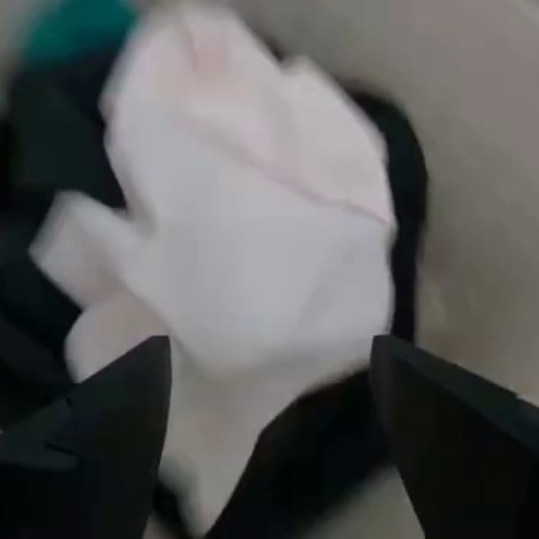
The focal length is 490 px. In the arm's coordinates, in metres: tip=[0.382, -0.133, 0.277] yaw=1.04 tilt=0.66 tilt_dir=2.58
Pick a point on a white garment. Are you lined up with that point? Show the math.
White garment: at (237, 267)
Going straight down, the gripper lands at: (244, 387)
Gap right in the picture ≈ -0.004 m
Gap up in the picture ≈ 0.045 m
Picture right, in the arm's axes = (cos(yaw), sin(yaw)) = (cos(1.04), sin(1.04)) = (0.506, 0.862)
Picture up, in the arm's axes = (-sin(yaw), cos(yaw)) = (-0.862, 0.506)
Move = gap right · picture right + gap up · picture up = -0.004 · (0.506, 0.862) + 0.045 · (-0.862, 0.506) = (-0.041, 0.019) m
Target = tip + move = (0.382, -0.133) + (-0.041, 0.019) = (0.341, -0.114) m
Length of the move = √((-0.041)² + 0.019²) = 0.045 m
Lined up (within 0.02 m)? 0.045 ≥ 0.02, so no
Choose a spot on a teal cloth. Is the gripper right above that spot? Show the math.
Teal cloth: at (80, 24)
Going straight down, the gripper lands at: (244, 387)
Gap right in the picture ≈ -0.096 m
Gap up in the picture ≈ 0.215 m
Picture right, in the arm's axes = (cos(yaw), sin(yaw)) = (cos(1.04), sin(1.04)) = (0.506, 0.862)
Picture up, in the arm's axes = (-sin(yaw), cos(yaw)) = (-0.862, 0.506)
Move = gap right · picture right + gap up · picture up = -0.096 · (0.506, 0.862) + 0.215 · (-0.862, 0.506) = (-0.234, 0.026) m
Target = tip + move = (0.382, -0.133) + (-0.234, 0.026) = (0.148, -0.107) m
Length of the move = √((-0.234)² + 0.026²) = 0.235 m
Lined up (within 0.02 m)? 0.235 ≥ 0.02, so no
